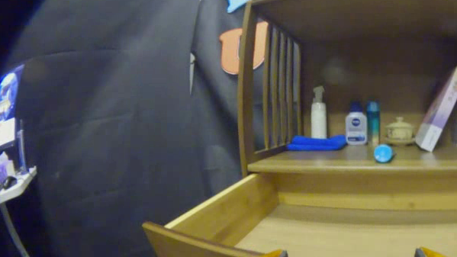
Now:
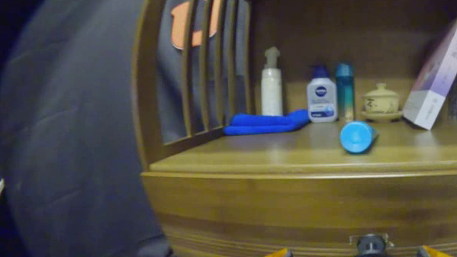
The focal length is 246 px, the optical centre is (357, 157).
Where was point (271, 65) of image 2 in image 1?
[318, 99]
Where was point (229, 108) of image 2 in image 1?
[288, 129]
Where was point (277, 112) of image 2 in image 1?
[323, 135]
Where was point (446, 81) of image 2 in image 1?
[443, 118]
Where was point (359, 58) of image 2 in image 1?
[384, 95]
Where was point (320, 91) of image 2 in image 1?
[355, 121]
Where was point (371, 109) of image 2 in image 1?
[391, 136]
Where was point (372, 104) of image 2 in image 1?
[392, 133]
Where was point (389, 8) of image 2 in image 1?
[407, 56]
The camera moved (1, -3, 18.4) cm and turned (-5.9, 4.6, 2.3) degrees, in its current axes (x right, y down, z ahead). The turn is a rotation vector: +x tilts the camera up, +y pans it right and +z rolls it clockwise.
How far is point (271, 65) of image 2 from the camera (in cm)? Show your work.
Same point in image 1: (318, 99)
Lens distortion: too large to triangulate
Estimated depth ≈ 47.5 cm
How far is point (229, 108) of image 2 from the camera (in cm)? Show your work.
Same point in image 1: (288, 129)
Lens distortion: too large to triangulate
Estimated depth ≈ 42.0 cm
